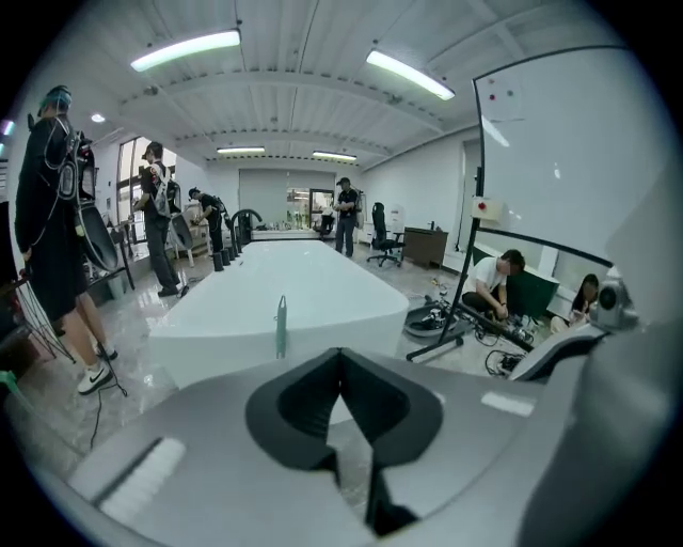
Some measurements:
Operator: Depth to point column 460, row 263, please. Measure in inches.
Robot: 94.8 inches
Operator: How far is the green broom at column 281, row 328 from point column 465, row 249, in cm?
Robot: 325.1 centimeters
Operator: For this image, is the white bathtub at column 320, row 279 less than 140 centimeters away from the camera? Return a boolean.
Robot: true
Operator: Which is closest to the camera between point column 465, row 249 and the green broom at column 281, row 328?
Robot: the green broom at column 281, row 328
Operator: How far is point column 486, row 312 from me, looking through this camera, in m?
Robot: 1.170 meters
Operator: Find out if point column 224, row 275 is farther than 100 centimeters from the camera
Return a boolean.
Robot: false
